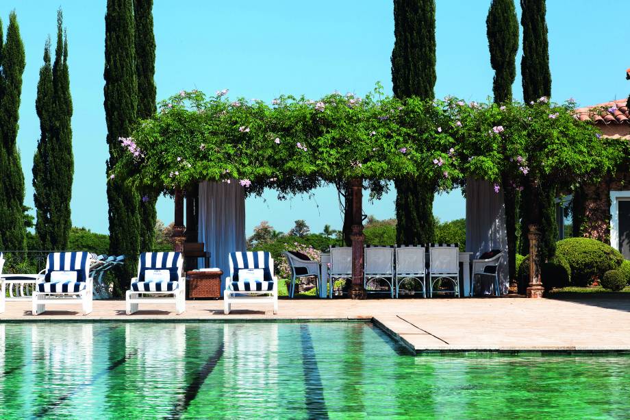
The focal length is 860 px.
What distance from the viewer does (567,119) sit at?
16375 mm

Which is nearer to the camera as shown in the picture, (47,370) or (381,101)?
(47,370)

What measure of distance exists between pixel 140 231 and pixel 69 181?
4637 millimetres

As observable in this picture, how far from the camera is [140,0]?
26625 millimetres

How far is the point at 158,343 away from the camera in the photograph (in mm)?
9867

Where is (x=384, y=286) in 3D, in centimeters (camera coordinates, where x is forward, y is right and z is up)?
(2217, 180, -197)

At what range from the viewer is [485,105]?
16.7m

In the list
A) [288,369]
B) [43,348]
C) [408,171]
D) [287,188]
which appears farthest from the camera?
[287,188]

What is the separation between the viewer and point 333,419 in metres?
5.46

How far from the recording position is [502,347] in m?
8.59

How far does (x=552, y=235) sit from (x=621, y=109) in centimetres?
379

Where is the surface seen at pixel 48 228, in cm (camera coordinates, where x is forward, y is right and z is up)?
(2859, -891, -62)

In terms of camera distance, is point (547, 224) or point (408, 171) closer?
point (408, 171)

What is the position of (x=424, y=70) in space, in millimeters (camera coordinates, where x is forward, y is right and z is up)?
(23391, 2985, 3818)

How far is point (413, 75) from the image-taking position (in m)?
23.3

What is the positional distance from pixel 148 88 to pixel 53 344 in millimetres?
17549

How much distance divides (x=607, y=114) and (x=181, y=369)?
16818 millimetres

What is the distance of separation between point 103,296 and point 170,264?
207 inches

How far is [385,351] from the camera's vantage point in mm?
8945

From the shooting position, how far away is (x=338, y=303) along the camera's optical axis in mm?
15492

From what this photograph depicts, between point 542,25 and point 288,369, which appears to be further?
point 542,25

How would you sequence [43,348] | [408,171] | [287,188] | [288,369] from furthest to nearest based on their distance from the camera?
[287,188], [408,171], [43,348], [288,369]

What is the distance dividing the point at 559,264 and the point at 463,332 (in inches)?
421
